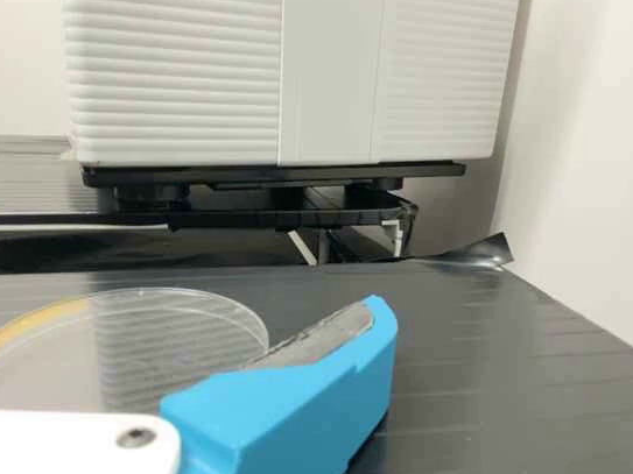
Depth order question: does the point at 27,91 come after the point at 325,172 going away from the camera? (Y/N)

Y

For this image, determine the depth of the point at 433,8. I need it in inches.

13.8

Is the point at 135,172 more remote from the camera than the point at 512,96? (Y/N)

N

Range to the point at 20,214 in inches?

15.1

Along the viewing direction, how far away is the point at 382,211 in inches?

16.5

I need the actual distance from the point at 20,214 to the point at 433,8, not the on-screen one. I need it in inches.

12.7

